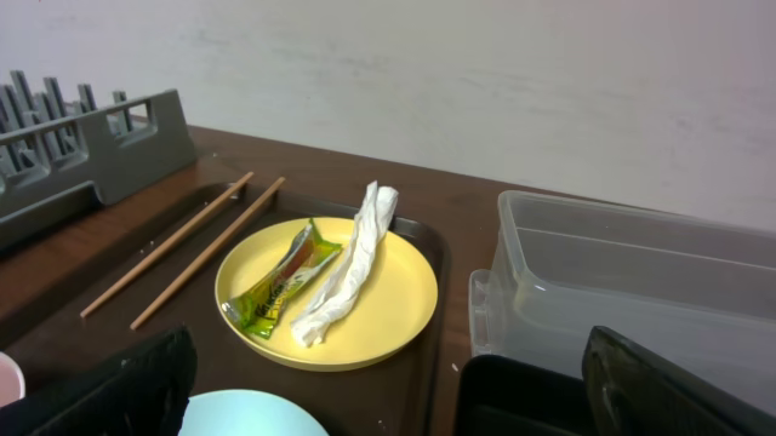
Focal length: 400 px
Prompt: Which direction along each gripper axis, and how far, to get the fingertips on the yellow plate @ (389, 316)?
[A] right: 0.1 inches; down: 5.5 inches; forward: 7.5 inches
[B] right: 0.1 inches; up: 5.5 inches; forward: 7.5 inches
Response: [A]

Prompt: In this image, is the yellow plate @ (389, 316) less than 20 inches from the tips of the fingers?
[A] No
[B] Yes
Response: [B]

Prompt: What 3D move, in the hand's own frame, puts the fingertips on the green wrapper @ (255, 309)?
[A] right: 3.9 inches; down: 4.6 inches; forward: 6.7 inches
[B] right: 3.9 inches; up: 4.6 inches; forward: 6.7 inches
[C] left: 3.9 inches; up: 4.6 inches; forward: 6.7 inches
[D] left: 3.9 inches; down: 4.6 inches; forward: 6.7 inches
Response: [D]

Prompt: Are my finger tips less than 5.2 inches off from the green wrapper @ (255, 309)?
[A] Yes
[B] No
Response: [B]

